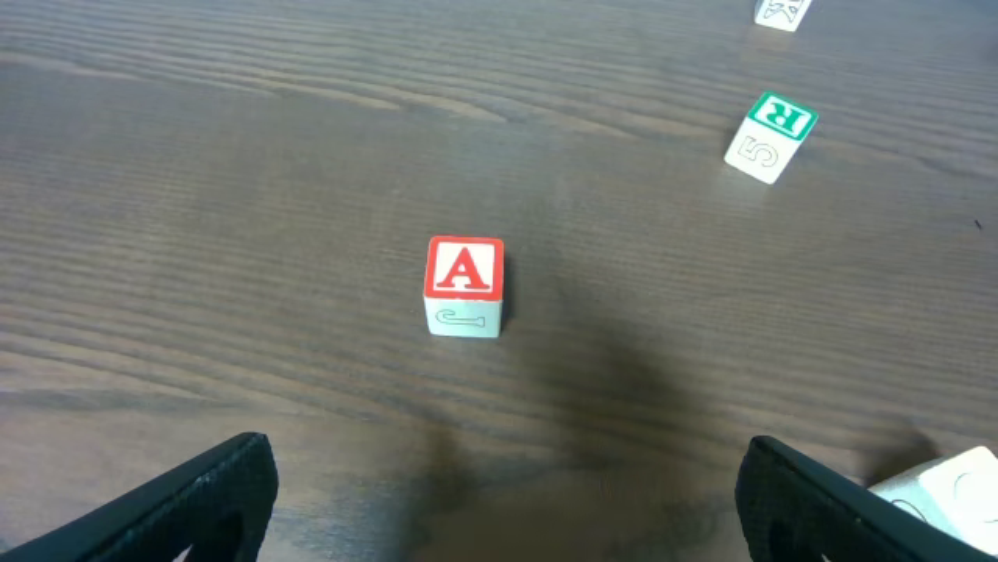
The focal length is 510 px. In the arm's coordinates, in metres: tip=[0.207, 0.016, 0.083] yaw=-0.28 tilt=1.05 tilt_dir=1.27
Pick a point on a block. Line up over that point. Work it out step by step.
Block: at (465, 284)
Where the gripper would land: (485, 535)
Error right in the image ≈ -0.011 m
Error up in the image ≈ 0.082 m
Image right, in the arm's axes = (cos(yaw), sin(yaw)) = (cos(-0.28), sin(-0.28)) = (0.961, -0.276)
Image up, in the arm's axes = (-sin(yaw), cos(yaw)) = (0.276, 0.961)
Move = error right × image right + error up × image up = -0.011 × (0.961, -0.276) + 0.082 × (0.276, 0.961) = (0.012, 0.082) m
New position = tip + move = (0.207, 0.016) + (0.012, 0.082) = (0.219, 0.098) m
Length of the move = √(0.012² + 0.082²) = 0.083 m
Lined up before the move (within 0.02 m)? 0.083 ≥ 0.02, so no
